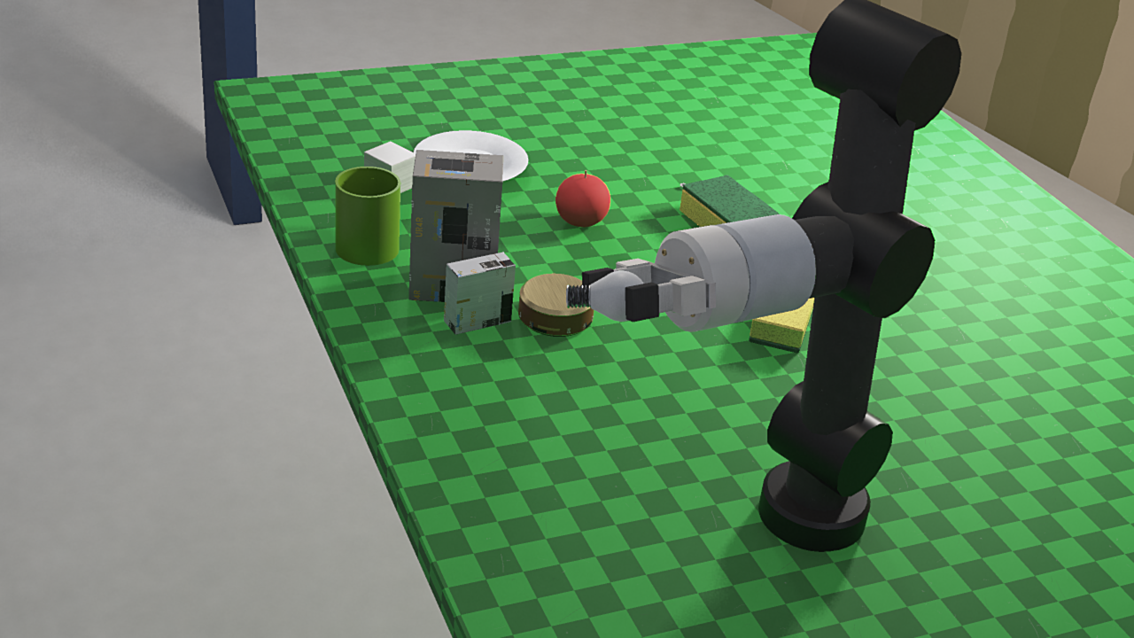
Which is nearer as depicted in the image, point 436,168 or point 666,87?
point 436,168

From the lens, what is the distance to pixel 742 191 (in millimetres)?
1893

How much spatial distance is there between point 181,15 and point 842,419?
3.756 m

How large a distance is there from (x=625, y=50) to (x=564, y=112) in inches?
10.16

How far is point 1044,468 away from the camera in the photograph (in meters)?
1.525

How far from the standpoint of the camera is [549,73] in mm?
2244

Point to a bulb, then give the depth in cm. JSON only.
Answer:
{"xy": [603, 294], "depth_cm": 102.2}

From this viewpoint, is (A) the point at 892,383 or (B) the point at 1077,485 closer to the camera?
(B) the point at 1077,485

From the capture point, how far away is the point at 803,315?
5.481ft

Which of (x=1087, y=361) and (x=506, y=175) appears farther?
(x=506, y=175)

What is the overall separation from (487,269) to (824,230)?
582 millimetres

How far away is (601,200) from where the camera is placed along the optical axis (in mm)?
1828

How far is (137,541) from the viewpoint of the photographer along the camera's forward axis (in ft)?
8.701

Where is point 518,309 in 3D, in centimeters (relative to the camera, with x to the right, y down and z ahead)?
(-5.4, -1.0, 167.1)

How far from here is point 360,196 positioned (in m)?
1.693

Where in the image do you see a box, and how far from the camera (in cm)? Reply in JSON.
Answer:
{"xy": [478, 292], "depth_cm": 162.1}

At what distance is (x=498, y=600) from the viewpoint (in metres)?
1.299

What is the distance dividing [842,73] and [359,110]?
3.569 ft

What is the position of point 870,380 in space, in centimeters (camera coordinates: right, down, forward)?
(26.7, 5.4, 131.0)
